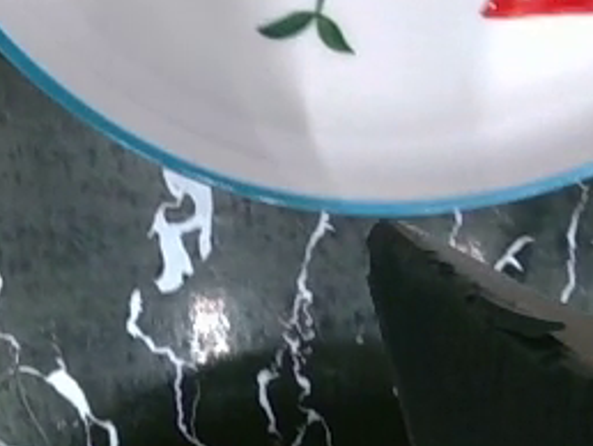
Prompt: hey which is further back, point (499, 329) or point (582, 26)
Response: Farther: point (582, 26)

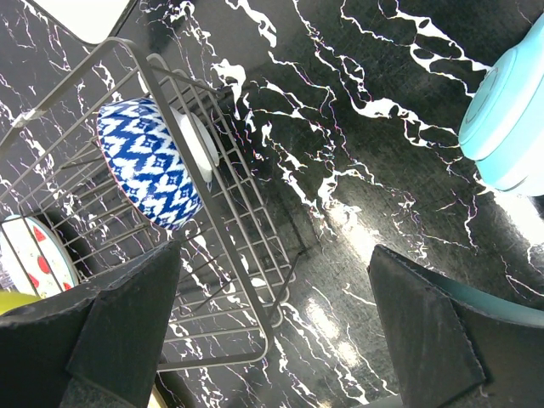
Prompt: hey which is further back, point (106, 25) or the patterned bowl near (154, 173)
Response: Farther: point (106, 25)

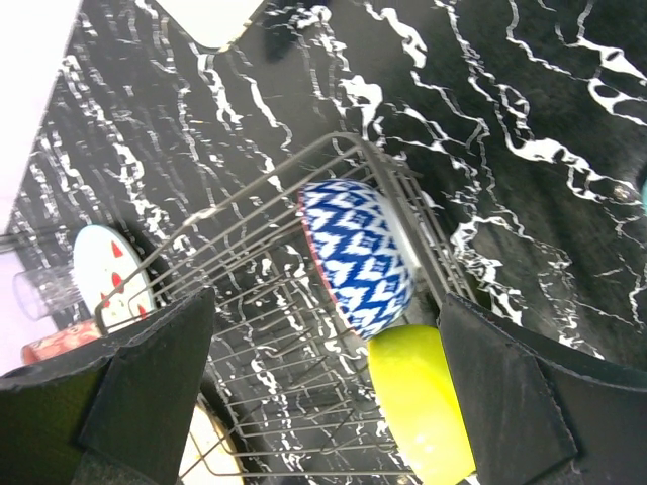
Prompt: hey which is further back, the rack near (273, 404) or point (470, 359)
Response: Farther: the rack near (273, 404)

